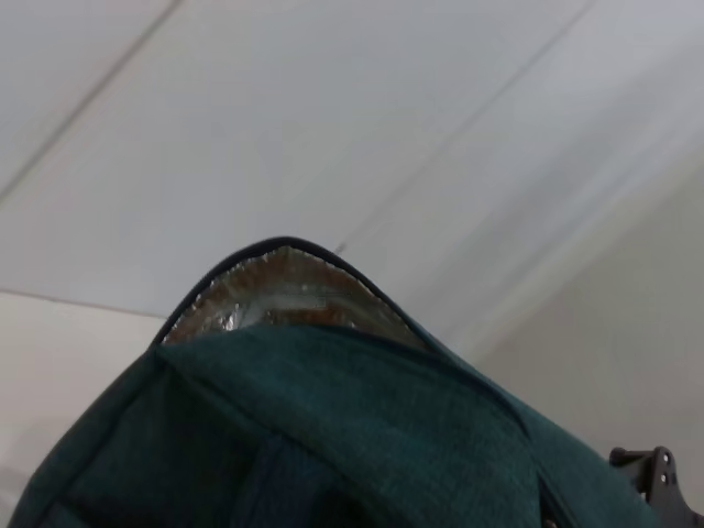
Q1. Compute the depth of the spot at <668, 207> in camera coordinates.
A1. 157.2 cm.

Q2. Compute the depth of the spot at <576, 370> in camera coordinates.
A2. 161.6 cm.

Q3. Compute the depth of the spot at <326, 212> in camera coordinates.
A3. 63.6 cm.

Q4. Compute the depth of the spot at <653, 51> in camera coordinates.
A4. 83.0 cm.

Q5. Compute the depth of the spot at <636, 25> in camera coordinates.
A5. 74.2 cm.

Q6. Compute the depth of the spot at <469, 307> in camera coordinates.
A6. 120.8 cm.

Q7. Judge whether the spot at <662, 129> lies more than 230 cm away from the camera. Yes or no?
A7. No.

